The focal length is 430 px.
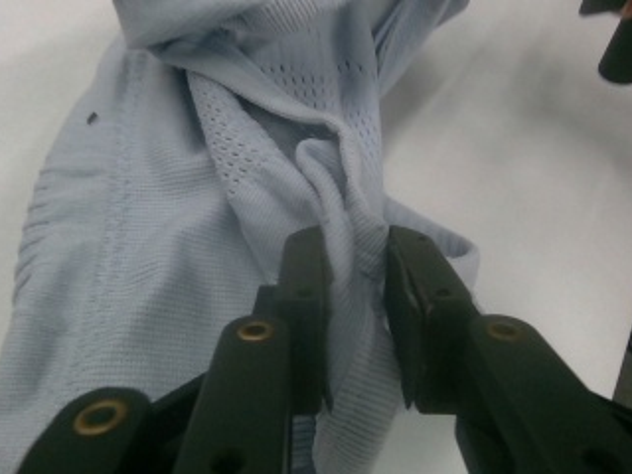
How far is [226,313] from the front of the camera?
121mm

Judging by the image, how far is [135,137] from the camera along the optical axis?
14.3 cm

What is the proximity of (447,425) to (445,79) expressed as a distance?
0.186 meters

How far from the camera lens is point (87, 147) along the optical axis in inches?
5.43

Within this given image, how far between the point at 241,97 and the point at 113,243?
2.60 inches

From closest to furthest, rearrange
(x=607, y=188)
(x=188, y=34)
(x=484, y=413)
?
(x=484, y=413) → (x=188, y=34) → (x=607, y=188)

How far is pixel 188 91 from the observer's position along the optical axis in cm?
16.3

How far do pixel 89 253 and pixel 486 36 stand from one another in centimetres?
27.2

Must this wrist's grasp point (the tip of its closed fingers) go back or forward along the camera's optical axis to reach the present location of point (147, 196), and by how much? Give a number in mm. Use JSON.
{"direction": "forward", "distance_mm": 19}

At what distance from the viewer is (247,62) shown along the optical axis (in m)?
0.144

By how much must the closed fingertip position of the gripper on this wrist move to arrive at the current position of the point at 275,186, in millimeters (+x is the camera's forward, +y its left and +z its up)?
(10, 21, 22)

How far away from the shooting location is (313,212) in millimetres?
117

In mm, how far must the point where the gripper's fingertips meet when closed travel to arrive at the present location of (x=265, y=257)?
25

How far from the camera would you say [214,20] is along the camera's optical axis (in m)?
0.131

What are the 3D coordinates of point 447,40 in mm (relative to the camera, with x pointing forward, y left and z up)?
(264, -81, 121)

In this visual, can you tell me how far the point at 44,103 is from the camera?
0.569ft

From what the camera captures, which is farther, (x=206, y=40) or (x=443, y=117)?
(x=443, y=117)

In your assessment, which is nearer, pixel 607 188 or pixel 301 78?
pixel 301 78

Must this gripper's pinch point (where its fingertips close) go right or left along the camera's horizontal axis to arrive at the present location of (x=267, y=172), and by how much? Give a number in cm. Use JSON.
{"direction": "left", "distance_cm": 2.3}

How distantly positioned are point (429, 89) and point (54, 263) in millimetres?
208

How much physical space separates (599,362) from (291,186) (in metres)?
0.184

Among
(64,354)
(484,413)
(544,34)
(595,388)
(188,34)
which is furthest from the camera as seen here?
(544,34)

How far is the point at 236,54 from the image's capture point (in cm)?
14.3

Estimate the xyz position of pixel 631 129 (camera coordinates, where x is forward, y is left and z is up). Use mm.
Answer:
(285, -211, 72)

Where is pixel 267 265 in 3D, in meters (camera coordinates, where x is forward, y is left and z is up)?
(0.124, 0.014, -0.008)

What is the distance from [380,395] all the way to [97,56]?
0.186 metres

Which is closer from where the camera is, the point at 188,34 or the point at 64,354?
the point at 64,354
